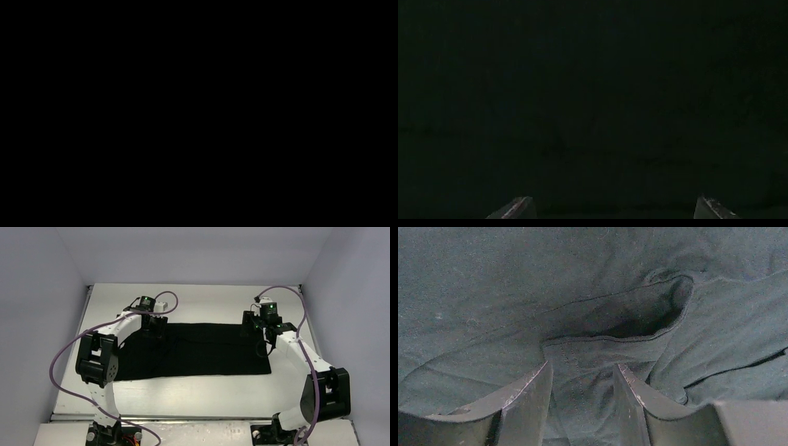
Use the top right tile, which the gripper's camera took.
What's the lateral misalignment of the dark t-shirt at (x=595, y=78) relative to the jaws? (in centimetres)
Answer:
Left: 1.2 cm.
How much more must the gripper move forward for its fingers to be level with the dark t-shirt at (x=595, y=78)? (in centimetres)
Answer:
Approx. 12.5 cm.
